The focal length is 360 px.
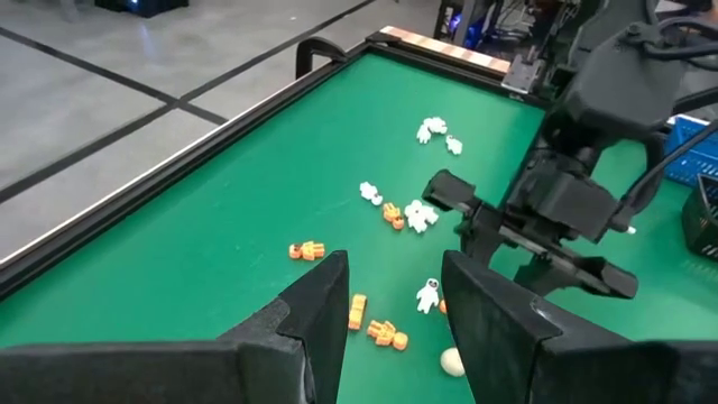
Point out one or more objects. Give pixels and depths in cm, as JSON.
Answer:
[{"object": "loose figurines", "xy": [427, 296], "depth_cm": 35.7}]

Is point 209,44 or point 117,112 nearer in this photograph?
point 117,112

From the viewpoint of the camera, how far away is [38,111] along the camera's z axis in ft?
5.447

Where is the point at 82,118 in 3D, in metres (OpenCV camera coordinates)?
(-1.300, -0.407, 1.668)

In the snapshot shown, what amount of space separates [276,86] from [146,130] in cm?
74.3

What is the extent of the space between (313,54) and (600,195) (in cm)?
60.6

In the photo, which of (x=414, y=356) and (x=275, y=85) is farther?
(x=275, y=85)

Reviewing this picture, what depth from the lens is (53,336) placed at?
0.293 metres

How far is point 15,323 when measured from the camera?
296mm

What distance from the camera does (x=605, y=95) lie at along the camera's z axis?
0.736 ft

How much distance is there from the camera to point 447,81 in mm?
709

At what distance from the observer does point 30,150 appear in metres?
1.472

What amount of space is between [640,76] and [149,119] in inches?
76.38

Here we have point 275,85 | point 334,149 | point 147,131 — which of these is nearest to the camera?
point 334,149

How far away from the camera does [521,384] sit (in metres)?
0.063

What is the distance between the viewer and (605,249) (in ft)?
1.423

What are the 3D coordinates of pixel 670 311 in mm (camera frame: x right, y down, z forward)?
(327, 112, 381)

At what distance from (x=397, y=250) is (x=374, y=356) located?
0.397 feet
